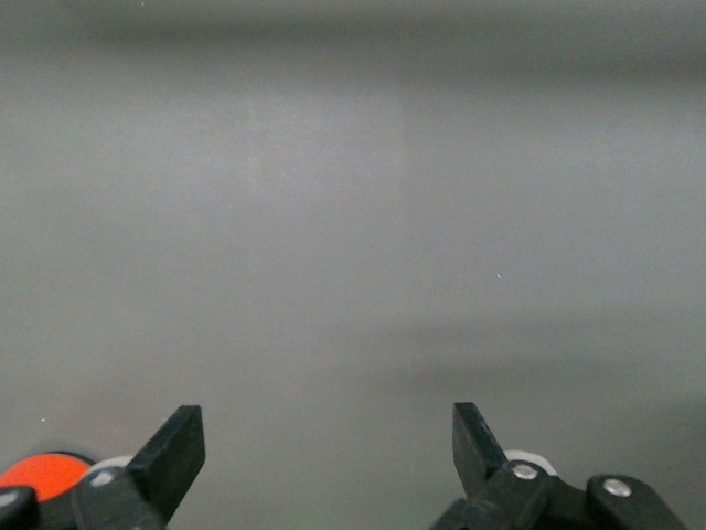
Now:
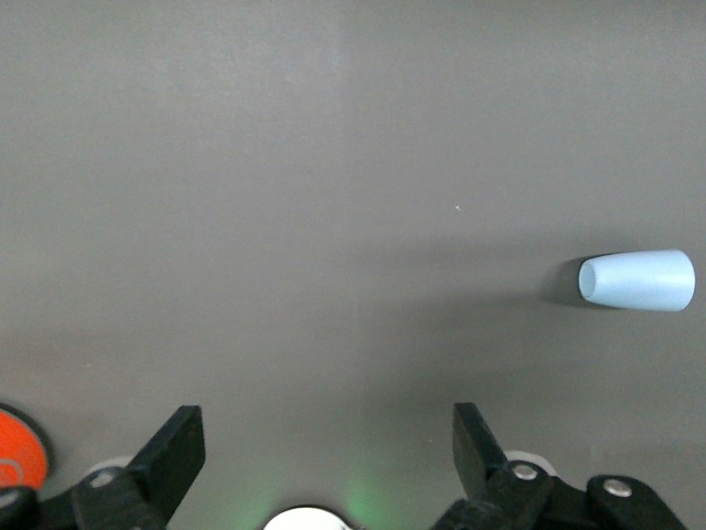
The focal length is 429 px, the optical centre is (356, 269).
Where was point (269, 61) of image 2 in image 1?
[342, 158]
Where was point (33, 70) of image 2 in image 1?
[153, 167]
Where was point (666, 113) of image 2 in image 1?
[671, 195]
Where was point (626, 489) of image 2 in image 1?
on the gripper
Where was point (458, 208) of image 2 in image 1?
[499, 275]
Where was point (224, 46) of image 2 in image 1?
[306, 147]
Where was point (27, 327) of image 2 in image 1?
[116, 383]
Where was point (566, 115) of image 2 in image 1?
[587, 198]
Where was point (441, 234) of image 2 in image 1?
[486, 298]
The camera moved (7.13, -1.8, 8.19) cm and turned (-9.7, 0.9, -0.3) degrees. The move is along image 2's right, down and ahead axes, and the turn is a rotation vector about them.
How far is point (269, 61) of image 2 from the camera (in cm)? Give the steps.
Same point in image 1: (342, 158)
Lens distortion: small
With the camera's turn undone = (342, 158) rotated by (9.7, -0.9, 0.3) degrees = (335, 76)
Disparity in x = 335 - 269 = 66 px
Pixels from centre = 335 - 356 = -21 px
Depth = (focal length × move right - pixels from centre × move ahead) / disparity = (429 × 7.13 - (-21) × 8.19) / 66 = (3058.77 - (-171.99)) / 66 = 3230.76 / 66 = 49.0 cm
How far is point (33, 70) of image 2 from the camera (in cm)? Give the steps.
Same point in image 1: (153, 167)
Lens distortion: small
With the camera's turn undone = (153, 167) rotated by (9.7, -0.9, 0.3) degrees = (133, 84)
Disparity in x = 133 - 33 = 100 px
Pixels from centre = 133 - 356 = -223 px
Depth = (focal length × move right - pixels from centre × move ahead) / disparity = (429 × 7.13 - (-223) × 8.19) / 100 = (3058.77 - (-1826.37)) / 100 = 4885.14 / 100 = 48.9 cm
